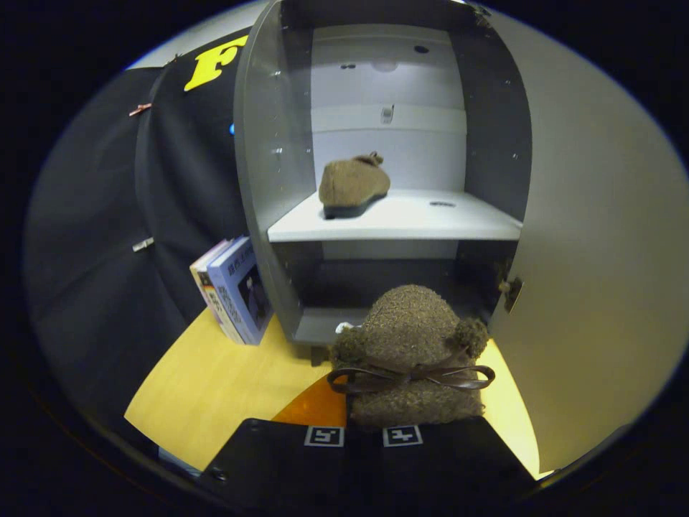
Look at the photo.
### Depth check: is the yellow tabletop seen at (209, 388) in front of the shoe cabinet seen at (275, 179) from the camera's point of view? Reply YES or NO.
NO.

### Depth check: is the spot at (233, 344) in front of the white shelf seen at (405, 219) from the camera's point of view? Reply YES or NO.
NO.

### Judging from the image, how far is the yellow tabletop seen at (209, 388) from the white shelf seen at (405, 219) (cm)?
51.0 centimetres.

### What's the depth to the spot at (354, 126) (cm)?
42.9 centimetres.

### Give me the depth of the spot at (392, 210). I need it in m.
0.319 metres.

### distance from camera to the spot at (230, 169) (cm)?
57.4 centimetres.

